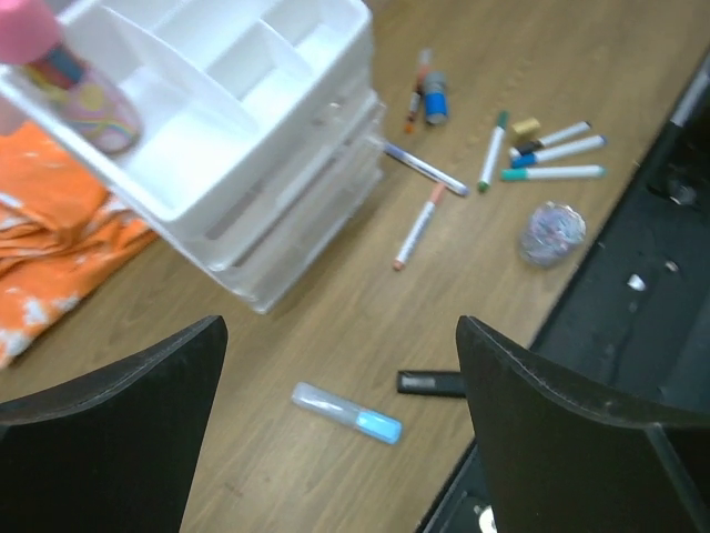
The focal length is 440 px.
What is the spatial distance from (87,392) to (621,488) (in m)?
0.092

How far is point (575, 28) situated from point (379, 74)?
0.293 meters

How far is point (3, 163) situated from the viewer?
0.512 meters

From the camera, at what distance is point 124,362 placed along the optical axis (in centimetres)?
10.1

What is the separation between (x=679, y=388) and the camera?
0.442 meters

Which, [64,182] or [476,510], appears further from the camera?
[64,182]

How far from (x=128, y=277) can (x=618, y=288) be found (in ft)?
1.892

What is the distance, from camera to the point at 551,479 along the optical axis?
0.262 ft

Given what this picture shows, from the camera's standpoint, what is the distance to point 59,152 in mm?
540

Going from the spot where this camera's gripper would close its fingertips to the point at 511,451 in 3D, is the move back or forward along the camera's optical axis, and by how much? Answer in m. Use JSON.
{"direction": "back", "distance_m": 0.050}

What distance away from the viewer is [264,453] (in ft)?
1.469

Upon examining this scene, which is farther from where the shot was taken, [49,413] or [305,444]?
[305,444]

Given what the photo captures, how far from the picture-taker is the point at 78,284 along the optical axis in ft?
1.661

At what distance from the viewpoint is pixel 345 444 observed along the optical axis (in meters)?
0.446

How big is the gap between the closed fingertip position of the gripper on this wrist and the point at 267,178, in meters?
0.227

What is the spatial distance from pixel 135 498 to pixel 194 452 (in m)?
0.033

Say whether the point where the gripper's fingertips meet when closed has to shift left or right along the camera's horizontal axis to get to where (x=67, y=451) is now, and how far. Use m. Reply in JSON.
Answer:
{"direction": "left", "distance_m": 0.040}

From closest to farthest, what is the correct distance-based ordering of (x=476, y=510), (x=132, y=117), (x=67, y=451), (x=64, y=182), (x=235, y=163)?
(x=67, y=451) < (x=235, y=163) < (x=132, y=117) < (x=476, y=510) < (x=64, y=182)

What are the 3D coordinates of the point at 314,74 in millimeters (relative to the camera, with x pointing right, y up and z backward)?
(-33, 148, -326)

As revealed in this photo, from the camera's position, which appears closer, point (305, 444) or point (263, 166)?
point (263, 166)

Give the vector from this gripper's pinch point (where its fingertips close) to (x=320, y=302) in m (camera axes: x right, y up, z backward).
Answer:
(-0.037, -0.017, -0.353)

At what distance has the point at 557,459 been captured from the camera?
7.8 cm

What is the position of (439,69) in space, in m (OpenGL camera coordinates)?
(0.116, 0.286, -0.612)

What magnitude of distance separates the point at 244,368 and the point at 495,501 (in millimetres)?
405

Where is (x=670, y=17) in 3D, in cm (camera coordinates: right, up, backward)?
(44.9, 36.5, -61.8)

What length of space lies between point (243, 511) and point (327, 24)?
462 millimetres

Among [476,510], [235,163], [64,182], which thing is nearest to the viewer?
[235,163]
